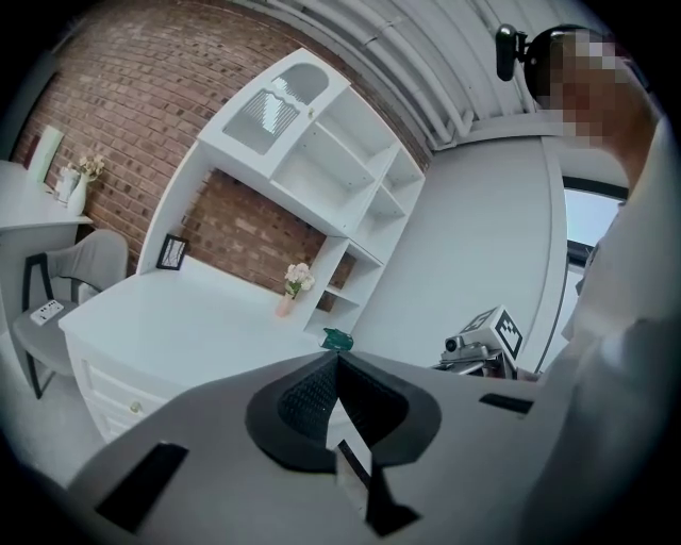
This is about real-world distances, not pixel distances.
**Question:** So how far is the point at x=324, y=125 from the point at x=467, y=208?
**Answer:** 109.9 cm

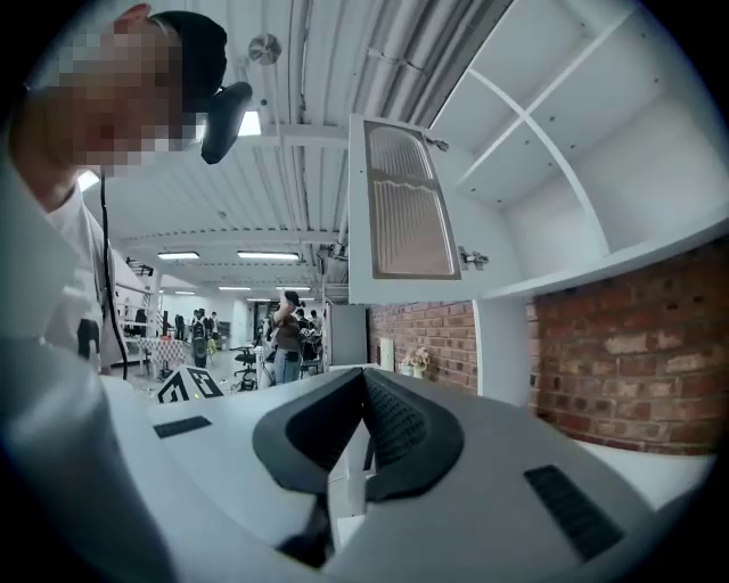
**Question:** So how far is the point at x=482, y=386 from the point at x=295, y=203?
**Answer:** 271.4 cm

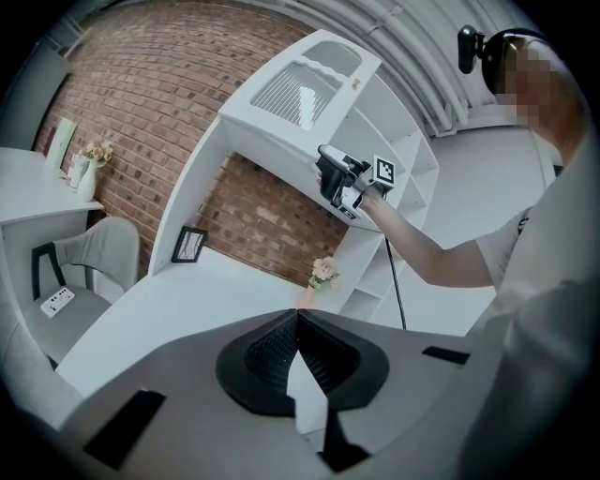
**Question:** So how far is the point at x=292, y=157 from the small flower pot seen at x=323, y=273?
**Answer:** 45.5 cm

